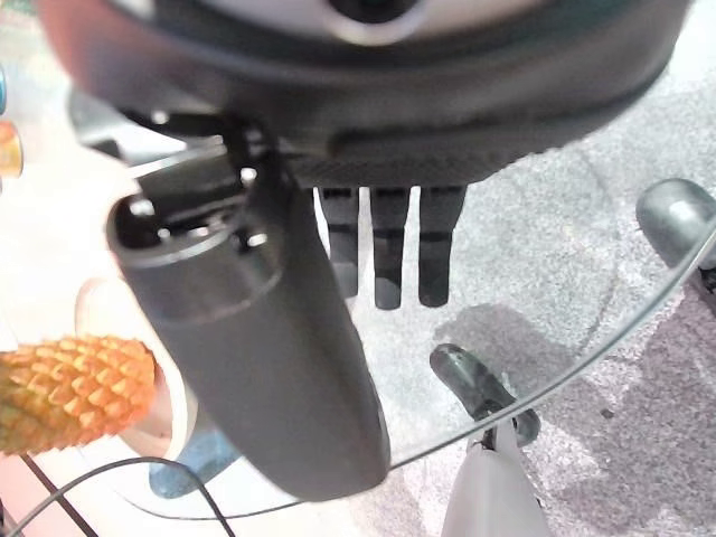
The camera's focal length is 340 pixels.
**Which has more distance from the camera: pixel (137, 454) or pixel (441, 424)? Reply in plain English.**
That's pixel (441, 424).

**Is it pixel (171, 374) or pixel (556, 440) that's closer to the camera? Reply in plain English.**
Pixel (171, 374) sits closer.

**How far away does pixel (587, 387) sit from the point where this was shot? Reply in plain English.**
That's 0.489 metres.

